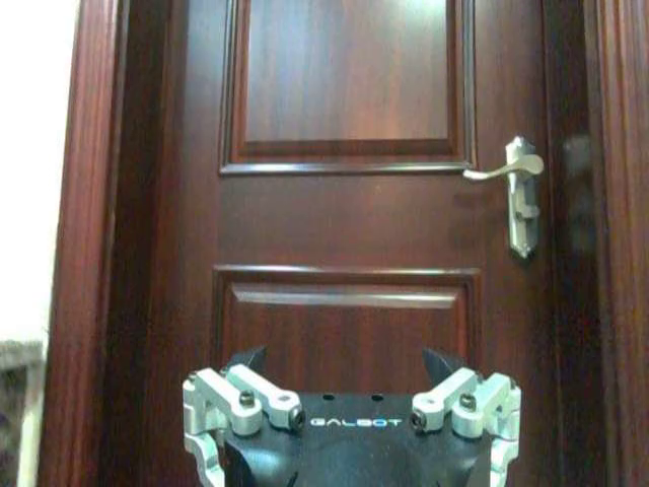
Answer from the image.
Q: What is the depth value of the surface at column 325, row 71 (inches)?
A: 23.2
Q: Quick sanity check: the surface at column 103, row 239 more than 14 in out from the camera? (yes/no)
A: Yes
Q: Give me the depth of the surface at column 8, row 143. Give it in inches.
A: 20.7
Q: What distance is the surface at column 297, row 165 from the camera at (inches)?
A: 22.6
